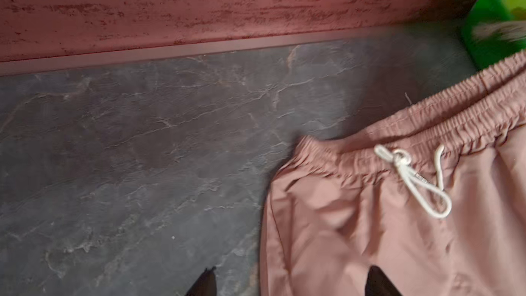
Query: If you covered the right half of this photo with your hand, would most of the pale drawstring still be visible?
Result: no
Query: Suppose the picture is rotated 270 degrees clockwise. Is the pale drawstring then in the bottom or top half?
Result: top
